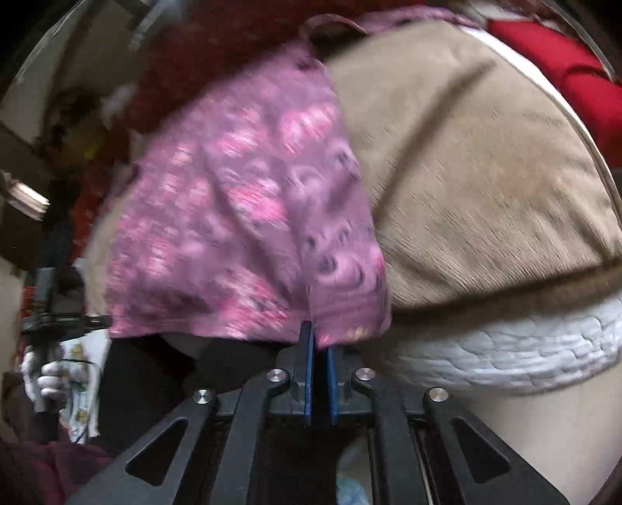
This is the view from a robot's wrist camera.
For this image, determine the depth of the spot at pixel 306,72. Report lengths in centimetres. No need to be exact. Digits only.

24

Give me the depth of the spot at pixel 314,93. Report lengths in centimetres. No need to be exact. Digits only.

20

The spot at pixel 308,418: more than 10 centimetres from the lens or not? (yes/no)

No.

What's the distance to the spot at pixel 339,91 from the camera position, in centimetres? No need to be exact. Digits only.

20

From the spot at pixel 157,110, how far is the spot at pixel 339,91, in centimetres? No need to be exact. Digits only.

74

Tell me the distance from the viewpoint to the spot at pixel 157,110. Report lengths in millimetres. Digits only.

547

